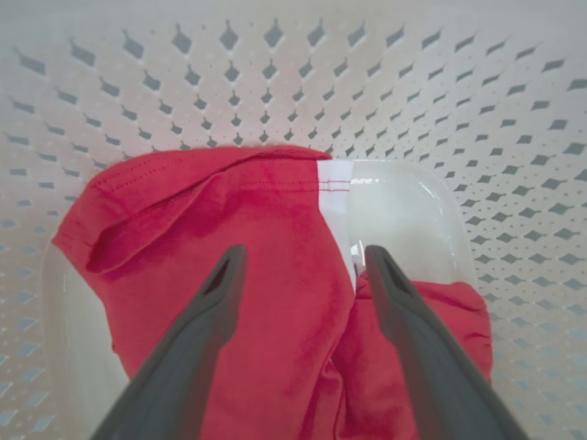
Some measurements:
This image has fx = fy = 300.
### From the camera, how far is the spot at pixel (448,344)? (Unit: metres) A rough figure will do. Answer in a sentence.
Seen from the camera, the spot at pixel (448,344) lies at a depth of 0.06 m.

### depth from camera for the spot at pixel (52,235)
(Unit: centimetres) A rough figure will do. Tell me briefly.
The depth of the spot at pixel (52,235) is 16 cm.

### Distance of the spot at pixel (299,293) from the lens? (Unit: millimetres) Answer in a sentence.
The spot at pixel (299,293) appears at a camera distance of 160 mm.

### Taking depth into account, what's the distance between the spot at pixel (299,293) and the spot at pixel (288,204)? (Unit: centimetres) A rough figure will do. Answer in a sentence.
The spot at pixel (299,293) and the spot at pixel (288,204) sit about 5 cm from each other.

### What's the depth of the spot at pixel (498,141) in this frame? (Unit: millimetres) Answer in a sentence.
In this image, the depth of the spot at pixel (498,141) is roughly 110 mm.

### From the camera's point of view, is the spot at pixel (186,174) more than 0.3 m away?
nope

